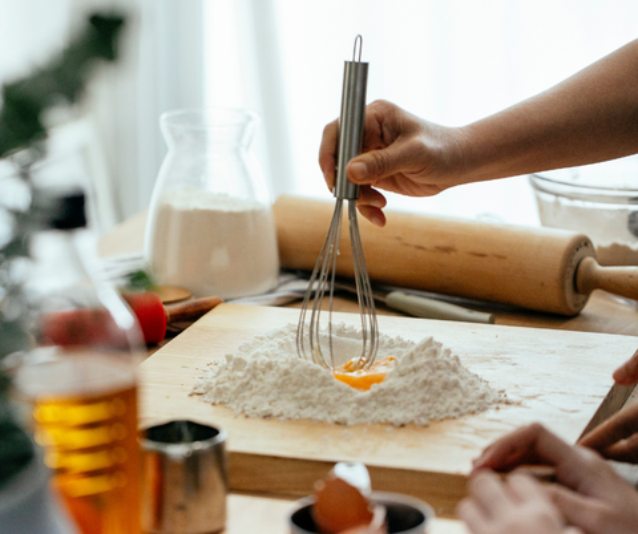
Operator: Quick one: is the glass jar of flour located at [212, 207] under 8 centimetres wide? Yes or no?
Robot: no
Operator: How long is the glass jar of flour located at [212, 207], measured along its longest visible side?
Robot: It's about 18 centimetres long.
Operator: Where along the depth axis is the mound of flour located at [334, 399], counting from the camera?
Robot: Roughly 76 centimetres.
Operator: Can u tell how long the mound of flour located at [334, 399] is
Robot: around 21 centimetres
